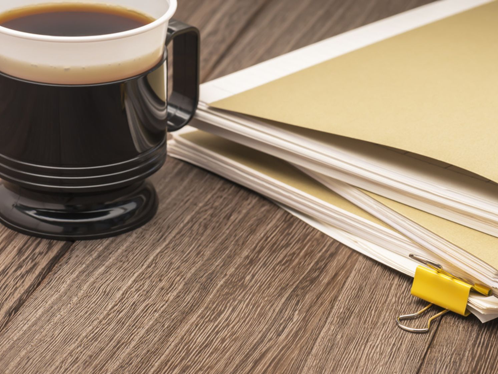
Let me know the depth of the yellow binder clip at 438,292. Measure in centimeters. Answer in a sentence. The depth is 37.3 centimeters.
Range to the mug handle at 183,74 (centimeters)? Answer in a sentence. Its depth is about 42.2 centimeters.
Checking: how far is the spot at pixel 445,337 from my camera right now (centimeters)? Tell me briefly. Roughly 36.7 centimeters from the viewpoint.
depth of the spot at pixel 401,198
Measure in centimeters. Tell me briefly. Roughly 39.1 centimeters from the viewpoint.
Tell me the distance from the camera to the spot at pixel 398,265. Measure in centimeters. Tell me briefly. Roughly 38.9 centimeters from the viewpoint.
What's the z-distance of the spot at pixel 415,130 from the camera (centimeters)? Answer in a sentence. The spot at pixel 415,130 sits about 40.1 centimeters away.
